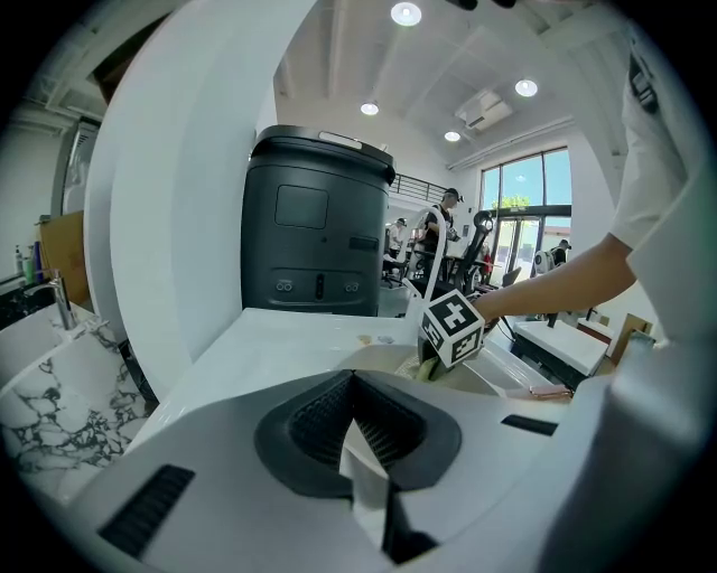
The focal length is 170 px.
Along the camera's viewing axis, pixel [243, 304] is 498 millimetres out.
Pixel [462, 278] appears at a camera distance of 1288 millimetres.
Pixel [336, 179] lies at roughly 481 millimetres from the camera.
The distance between the camera and pixel [326, 167] comes out to 458 millimetres.
